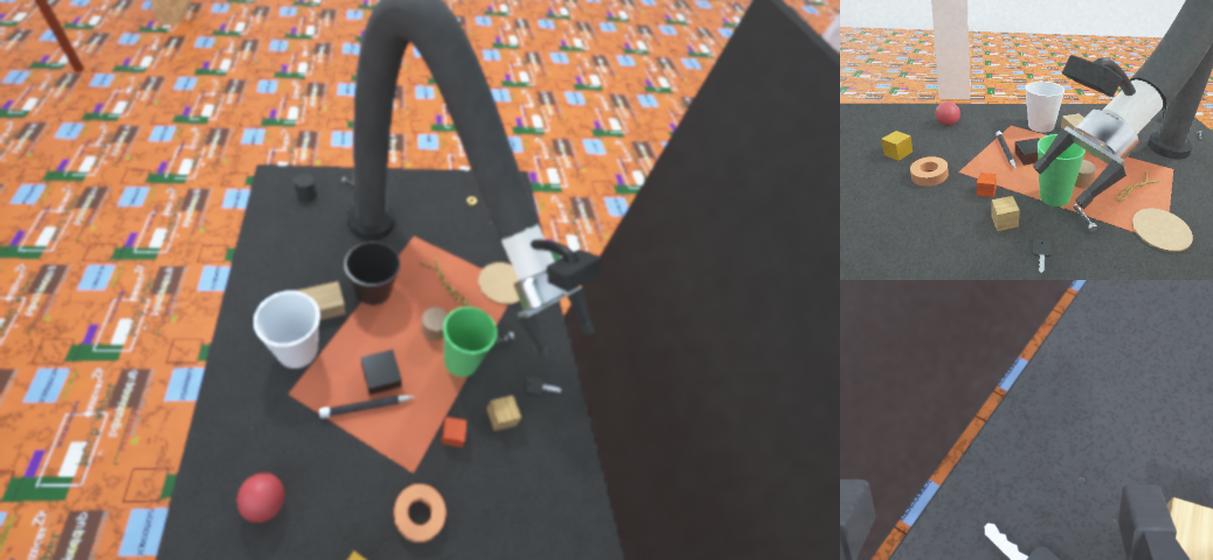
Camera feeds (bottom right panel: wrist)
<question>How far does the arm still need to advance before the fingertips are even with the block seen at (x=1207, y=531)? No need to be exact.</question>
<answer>6 centimeters.</answer>
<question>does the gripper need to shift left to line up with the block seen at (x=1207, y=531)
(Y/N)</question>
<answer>N</answer>
